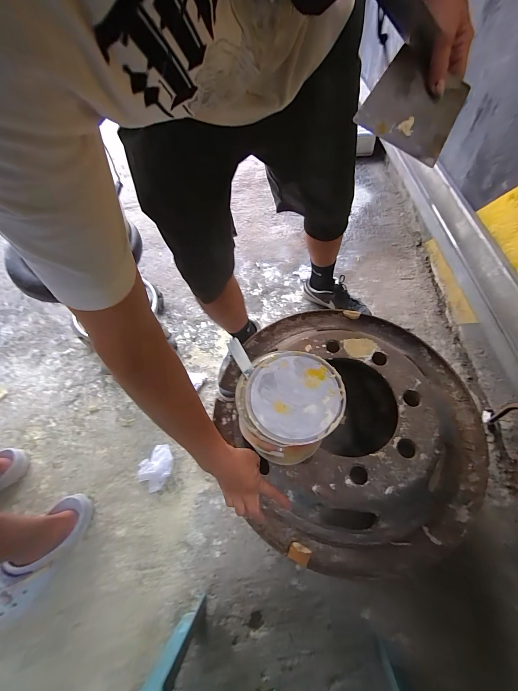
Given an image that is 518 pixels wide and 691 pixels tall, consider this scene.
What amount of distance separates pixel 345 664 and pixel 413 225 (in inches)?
55.79

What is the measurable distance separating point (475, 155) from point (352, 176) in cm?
53.2

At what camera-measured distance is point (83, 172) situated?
0.194 metres

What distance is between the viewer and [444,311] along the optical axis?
0.987 m

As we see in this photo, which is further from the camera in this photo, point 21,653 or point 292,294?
point 292,294

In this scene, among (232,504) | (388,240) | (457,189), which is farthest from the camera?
(388,240)

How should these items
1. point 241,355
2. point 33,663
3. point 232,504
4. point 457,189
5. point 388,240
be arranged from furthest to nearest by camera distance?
point 388,240, point 457,189, point 33,663, point 232,504, point 241,355

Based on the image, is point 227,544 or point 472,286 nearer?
point 227,544

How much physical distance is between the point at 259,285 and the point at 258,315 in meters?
0.148

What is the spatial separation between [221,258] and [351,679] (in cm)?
88.2

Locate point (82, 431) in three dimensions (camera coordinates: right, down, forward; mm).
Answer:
(-550, 267, 865)

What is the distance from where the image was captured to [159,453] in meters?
0.805

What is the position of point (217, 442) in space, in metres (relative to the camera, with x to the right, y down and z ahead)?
(-0.065, 0.153, 0.439)

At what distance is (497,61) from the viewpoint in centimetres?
72.5

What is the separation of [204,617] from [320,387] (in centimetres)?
62.2

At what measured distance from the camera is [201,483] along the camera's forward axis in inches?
30.32

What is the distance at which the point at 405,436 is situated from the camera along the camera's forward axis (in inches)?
21.54

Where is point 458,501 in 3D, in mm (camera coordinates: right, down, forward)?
(387, 304, 541)

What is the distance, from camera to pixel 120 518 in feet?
2.413

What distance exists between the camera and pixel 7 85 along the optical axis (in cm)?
14.1

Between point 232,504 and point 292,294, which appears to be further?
point 292,294

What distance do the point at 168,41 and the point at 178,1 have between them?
0.065ft

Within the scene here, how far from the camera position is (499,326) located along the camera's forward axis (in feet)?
2.282
